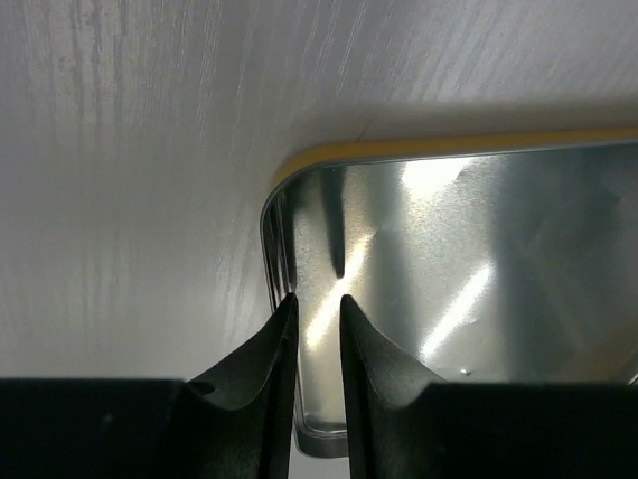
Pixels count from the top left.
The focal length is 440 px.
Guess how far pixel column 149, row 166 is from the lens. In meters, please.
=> 0.119
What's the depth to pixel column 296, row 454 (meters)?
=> 0.255
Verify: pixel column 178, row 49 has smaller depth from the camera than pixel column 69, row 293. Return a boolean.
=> true
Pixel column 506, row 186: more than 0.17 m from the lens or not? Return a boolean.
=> false
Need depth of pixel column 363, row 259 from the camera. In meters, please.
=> 0.148
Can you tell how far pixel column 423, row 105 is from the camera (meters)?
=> 0.113
